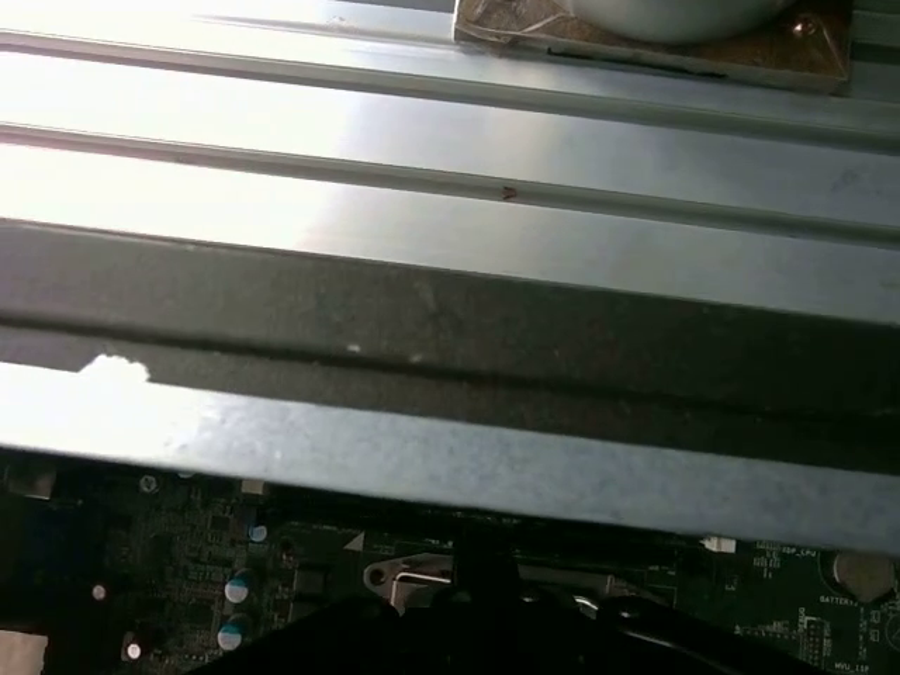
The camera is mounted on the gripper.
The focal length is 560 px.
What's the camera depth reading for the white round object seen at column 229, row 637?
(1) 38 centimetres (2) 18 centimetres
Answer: 2
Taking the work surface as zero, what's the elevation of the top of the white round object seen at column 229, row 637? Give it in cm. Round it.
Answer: 3 centimetres
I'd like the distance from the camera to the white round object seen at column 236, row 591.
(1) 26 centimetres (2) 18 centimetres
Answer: 2
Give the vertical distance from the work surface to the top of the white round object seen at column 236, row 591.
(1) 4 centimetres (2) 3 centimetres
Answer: 2
